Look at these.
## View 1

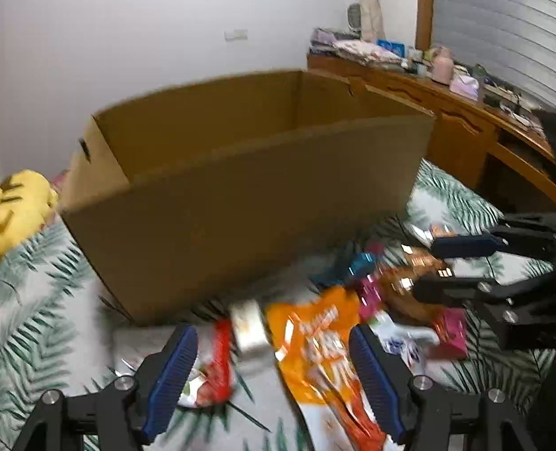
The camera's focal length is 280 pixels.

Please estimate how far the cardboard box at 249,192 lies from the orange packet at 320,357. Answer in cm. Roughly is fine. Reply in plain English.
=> The straight-line distance between the cardboard box at 249,192 and the orange packet at 320,357 is 11 centimeters.
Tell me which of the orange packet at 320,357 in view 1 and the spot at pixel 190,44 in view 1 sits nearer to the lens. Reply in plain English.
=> Between the spot at pixel 190,44 in view 1 and the orange packet at 320,357 in view 1, the nearer to the camera turns out to be the orange packet at 320,357 in view 1.
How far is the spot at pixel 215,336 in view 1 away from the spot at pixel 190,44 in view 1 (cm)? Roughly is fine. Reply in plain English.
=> The straight-line distance between the spot at pixel 215,336 in view 1 and the spot at pixel 190,44 in view 1 is 195 centimeters.
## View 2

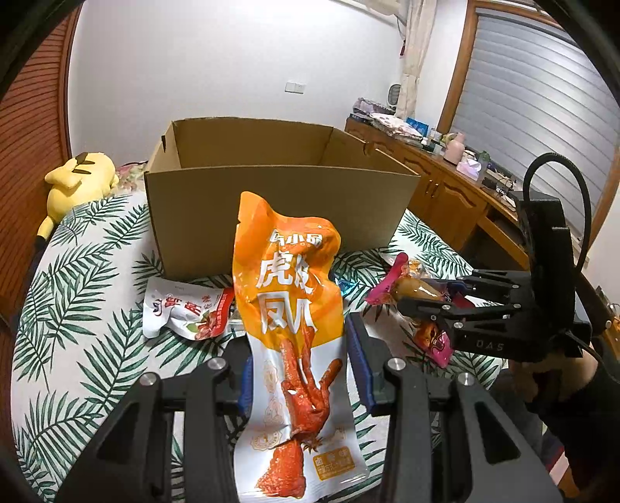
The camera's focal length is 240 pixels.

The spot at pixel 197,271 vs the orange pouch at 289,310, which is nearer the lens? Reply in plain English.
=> Between the spot at pixel 197,271 and the orange pouch at 289,310, the lens is nearest to the orange pouch at 289,310.
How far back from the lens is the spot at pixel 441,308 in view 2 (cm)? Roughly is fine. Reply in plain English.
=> The spot at pixel 441,308 in view 2 sits 16 centimeters from the camera.
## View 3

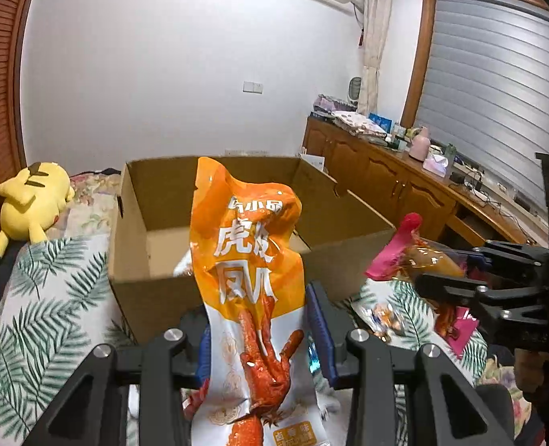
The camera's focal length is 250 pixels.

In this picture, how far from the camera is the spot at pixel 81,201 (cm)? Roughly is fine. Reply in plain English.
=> From where the picture was taken, the spot at pixel 81,201 is about 80 centimeters away.
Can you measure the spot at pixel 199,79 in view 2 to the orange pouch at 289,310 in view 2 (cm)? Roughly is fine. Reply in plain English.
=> The vector from the spot at pixel 199,79 in view 2 to the orange pouch at 289,310 in view 2 has a length of 198 centimeters.
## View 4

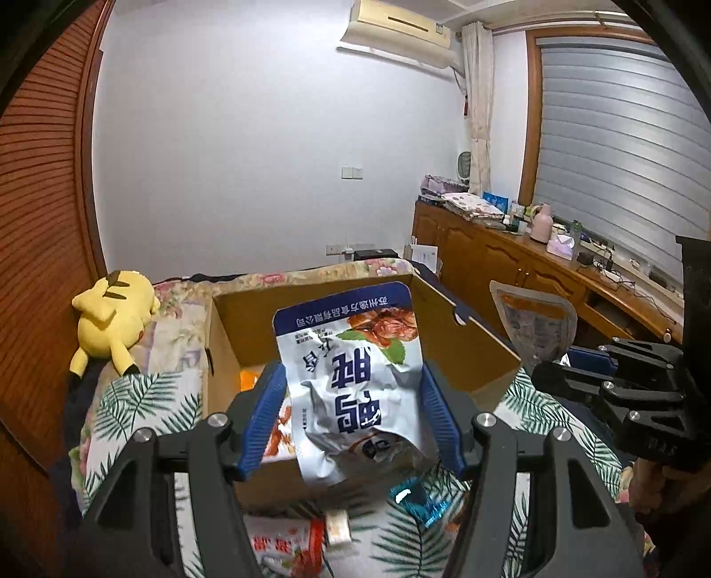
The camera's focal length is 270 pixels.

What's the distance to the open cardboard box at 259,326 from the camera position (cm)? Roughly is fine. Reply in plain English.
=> In this image, the depth of the open cardboard box at 259,326 is roughly 36 centimeters.
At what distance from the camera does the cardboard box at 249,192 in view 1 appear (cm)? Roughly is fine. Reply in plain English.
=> Looking through the camera, the cardboard box at 249,192 in view 1 is about 16 centimeters away.
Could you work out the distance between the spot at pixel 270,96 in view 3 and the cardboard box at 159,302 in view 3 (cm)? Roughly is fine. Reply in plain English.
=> The actual distance between the spot at pixel 270,96 in view 3 and the cardboard box at 159,302 in view 3 is close to 211 centimeters.
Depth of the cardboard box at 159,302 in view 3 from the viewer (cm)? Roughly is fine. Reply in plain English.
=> Along the camera's viewing axis, the cardboard box at 159,302 in view 3 is 17 centimeters out.
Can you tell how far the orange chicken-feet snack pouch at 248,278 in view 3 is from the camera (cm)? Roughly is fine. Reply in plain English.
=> In camera coordinates, the orange chicken-feet snack pouch at 248,278 in view 3 has a depth of 11 centimeters.
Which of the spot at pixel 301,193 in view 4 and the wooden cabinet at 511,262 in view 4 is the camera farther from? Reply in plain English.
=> Seen from the camera, of the spot at pixel 301,193 in view 4 and the wooden cabinet at 511,262 in view 4 the further one is the spot at pixel 301,193 in view 4.
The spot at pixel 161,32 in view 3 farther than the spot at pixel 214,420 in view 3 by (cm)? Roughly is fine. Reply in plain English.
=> The spot at pixel 161,32 in view 3 is more remote from the camera than the spot at pixel 214,420 in view 3 by 115 centimeters.
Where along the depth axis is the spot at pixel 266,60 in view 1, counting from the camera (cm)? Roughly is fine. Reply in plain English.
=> Seen from the camera, the spot at pixel 266,60 in view 1 lies at a depth of 186 centimeters.
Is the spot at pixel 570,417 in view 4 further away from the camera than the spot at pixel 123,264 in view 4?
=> No
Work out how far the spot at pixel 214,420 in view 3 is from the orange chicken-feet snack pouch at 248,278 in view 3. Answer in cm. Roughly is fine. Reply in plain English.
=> The spot at pixel 214,420 in view 3 and the orange chicken-feet snack pouch at 248,278 in view 3 are 7 centimeters apart.
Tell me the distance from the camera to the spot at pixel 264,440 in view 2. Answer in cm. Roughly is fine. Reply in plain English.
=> The distance from the camera to the spot at pixel 264,440 in view 2 is 8 centimeters.
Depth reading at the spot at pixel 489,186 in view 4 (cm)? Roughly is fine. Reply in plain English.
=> Measured from the camera, the spot at pixel 489,186 in view 4 is 183 centimeters away.
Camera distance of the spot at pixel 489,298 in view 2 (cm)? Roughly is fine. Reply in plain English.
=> The spot at pixel 489,298 in view 2 sits 18 centimeters from the camera.
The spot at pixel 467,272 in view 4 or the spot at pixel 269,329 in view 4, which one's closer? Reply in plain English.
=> The spot at pixel 269,329 in view 4 and the spot at pixel 467,272 in view 4 differ in depth, and the closer of them is the spot at pixel 269,329 in view 4.
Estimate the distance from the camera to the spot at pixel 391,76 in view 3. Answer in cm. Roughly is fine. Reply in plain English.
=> The spot at pixel 391,76 in view 3 lies at roughly 167 centimeters from the camera.
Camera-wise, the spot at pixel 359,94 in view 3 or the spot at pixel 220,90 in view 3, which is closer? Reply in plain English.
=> The nearer to the camera, of the spot at pixel 359,94 in view 3 and the spot at pixel 220,90 in view 3, is the spot at pixel 220,90 in view 3.
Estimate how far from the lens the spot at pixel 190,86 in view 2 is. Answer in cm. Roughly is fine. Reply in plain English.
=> The spot at pixel 190,86 in view 2 sits 129 centimeters from the camera.
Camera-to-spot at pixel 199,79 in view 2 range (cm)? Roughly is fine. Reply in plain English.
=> The camera sees the spot at pixel 199,79 in view 2 at a depth of 128 centimeters.
